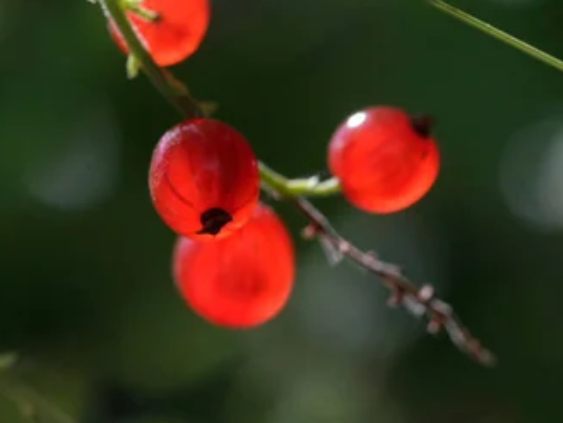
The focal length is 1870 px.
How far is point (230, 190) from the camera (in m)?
0.116
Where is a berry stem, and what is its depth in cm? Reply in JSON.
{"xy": [296, 184], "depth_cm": 13.0}
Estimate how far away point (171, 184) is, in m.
0.116
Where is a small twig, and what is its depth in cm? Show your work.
Location: (396, 285)
Edge pixels: (291, 201), (495, 362)
Size in pixels = √((495 − 291)² + (362 − 201)²) = 260 px
Actual size ≈ 1.8 cm
Distance from the camera = focal length × actual size ÷ size in pixels = 1870 × 1.8 ÷ 260 = 12.9 cm
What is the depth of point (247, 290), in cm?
13.7
